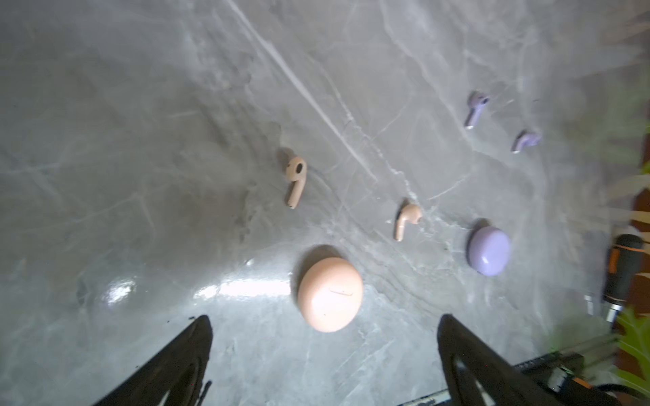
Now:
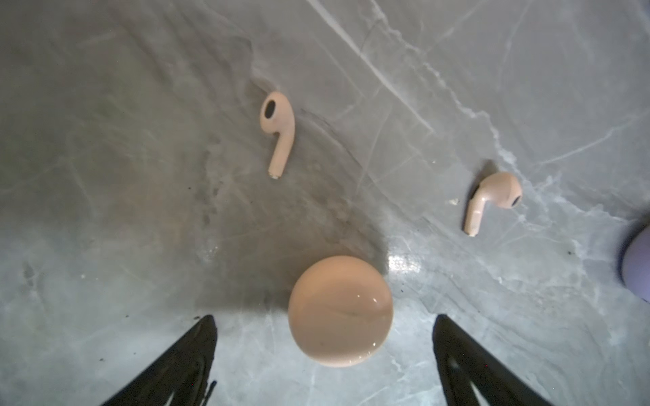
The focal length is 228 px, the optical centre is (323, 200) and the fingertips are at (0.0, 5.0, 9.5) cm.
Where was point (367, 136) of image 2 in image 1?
[344, 183]
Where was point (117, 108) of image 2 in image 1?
[186, 160]
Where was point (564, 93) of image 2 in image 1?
[435, 163]
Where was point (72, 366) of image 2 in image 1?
[106, 379]
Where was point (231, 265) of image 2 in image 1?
[256, 270]
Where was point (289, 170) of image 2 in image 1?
[299, 203]
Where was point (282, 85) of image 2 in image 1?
[297, 151]
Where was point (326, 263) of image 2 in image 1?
[323, 262]
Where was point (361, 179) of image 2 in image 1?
[340, 208]
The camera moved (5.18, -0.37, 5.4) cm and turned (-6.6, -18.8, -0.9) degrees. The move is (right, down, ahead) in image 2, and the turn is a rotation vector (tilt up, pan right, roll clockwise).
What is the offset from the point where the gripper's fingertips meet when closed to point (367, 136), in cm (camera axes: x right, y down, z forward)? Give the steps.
Match in image 1: (344, 183)
Lens distortion: small
Corrected for the turn = (344, 183) rotated by (6.6, 18.8, 0.9) degrees = (426, 154)
Disparity in x = 426 - 367 = 59 px
Pixels from centre = 426 - 323 = 103 px
Depth = (focal length × move right - pixels from centre × move ahead) / disparity = (228 × 5.18 - 103 × 5.4) / 59 = (1181.04 - 556.2) / 59 = 624.84 / 59 = 10.6 cm
Right of the camera ≈ 2.0 cm
Down from the camera ≈ -2.8 cm
From the fingertips = (right, down, depth) - fingertips = (2.0, -2.8, 10.6) - (0.0, 5.0, 9.5) = (2.0, -7.8, 1.1) cm
Would closing now pinch that exact spot? no
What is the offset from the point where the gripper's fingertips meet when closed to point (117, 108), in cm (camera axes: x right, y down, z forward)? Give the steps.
Match in image 1: (186, 160)
Lens distortion: small
Corrected for the turn = (186, 160) rotated by (6.6, 18.8, 0.9) degrees = (272, 137)
Disparity in x = 272 - 117 = 155 px
Pixels from centre = 272 - 323 = -51 px
Depth = (focal length × move right - pixels from centre × move ahead) / disparity = (228 × 5.18 - (-51) × 5.4) / 155 = (1181.04 - (-275.4)) / 155 = 1456.44 / 155 = 9.4 cm
Right of the camera ≈ -8.5 cm
Down from the camera ≈ -3.6 cm
From the fingertips = (right, down, depth) - fingertips = (-8.5, -3.6, 9.4) - (0.0, 5.0, 9.5) = (-8.5, -8.6, -0.1) cm
Would closing now pinch that exact spot? no
